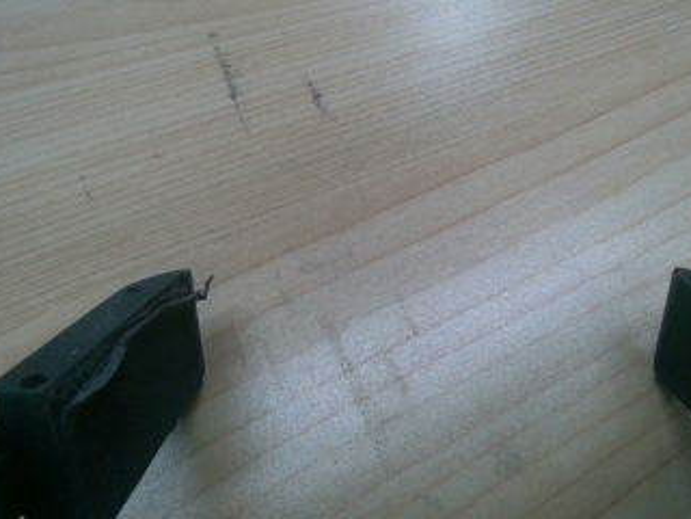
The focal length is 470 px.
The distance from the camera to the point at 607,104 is 127 millimetres.
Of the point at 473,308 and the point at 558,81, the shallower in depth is the point at 473,308.
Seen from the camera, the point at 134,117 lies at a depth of 134 millimetres.
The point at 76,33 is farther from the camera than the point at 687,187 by 37 millimetres.
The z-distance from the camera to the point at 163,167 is 126 millimetres.
